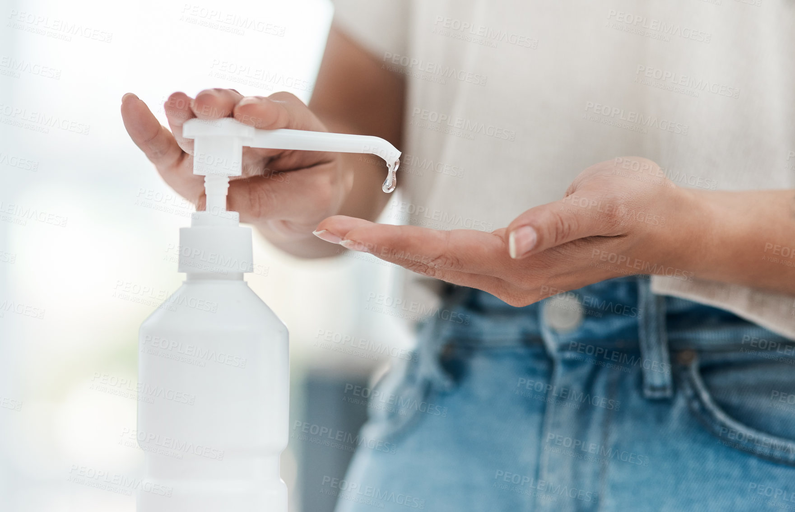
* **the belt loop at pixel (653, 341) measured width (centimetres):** 1.2
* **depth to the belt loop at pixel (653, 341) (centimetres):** 32.7
